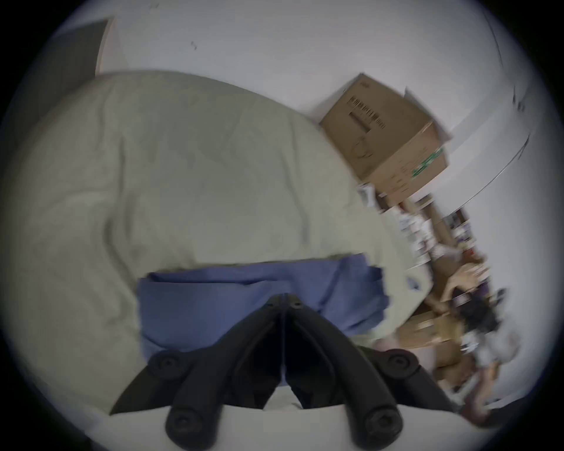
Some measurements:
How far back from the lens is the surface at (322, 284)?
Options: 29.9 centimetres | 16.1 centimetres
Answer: 29.9 centimetres
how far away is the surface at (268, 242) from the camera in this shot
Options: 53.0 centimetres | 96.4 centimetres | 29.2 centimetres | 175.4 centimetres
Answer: 29.2 centimetres
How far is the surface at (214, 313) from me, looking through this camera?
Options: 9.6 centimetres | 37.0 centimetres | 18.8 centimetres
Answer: 18.8 centimetres
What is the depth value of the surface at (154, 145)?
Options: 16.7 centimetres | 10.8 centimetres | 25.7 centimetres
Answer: 25.7 centimetres
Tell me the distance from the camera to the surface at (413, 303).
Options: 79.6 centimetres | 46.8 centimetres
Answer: 46.8 centimetres
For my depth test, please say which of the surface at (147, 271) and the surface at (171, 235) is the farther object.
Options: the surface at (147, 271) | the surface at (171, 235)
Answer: the surface at (171, 235)
